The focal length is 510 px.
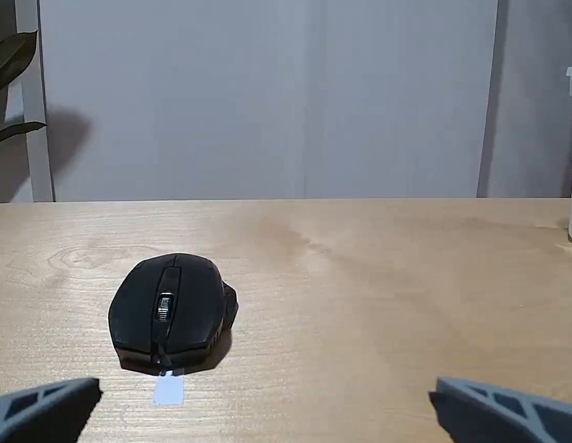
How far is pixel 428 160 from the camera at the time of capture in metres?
1.50

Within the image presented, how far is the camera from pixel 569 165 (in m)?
1.81

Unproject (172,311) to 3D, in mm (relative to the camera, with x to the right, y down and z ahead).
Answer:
(-58, 46, 255)

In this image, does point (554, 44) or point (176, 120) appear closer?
point (176, 120)

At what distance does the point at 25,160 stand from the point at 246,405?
1.32 meters

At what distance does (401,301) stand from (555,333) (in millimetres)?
98

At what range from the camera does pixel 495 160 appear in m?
1.75

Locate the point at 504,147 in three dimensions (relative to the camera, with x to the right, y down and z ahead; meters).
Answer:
(0.771, -0.262, 1.747)

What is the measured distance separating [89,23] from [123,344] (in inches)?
56.36

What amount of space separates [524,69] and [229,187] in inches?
42.67

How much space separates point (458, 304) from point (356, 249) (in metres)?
0.12

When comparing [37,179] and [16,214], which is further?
[37,179]

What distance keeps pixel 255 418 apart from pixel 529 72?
180.9cm

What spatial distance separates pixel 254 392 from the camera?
0.24m

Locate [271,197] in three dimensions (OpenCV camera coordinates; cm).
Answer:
(-4.3, -8.0, 163.8)

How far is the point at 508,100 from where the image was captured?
170.6cm

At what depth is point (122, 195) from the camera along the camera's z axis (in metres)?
1.57

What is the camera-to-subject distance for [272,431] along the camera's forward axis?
0.21 meters

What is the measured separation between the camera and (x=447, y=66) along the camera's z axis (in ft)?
4.71

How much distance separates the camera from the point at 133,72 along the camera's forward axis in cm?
148.3

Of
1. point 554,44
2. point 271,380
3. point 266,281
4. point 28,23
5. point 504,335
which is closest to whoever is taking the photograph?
point 271,380

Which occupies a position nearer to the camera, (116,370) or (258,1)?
(116,370)

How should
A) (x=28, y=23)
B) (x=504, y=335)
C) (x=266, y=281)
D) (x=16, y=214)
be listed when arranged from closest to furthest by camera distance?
1. (x=504, y=335)
2. (x=266, y=281)
3. (x=16, y=214)
4. (x=28, y=23)
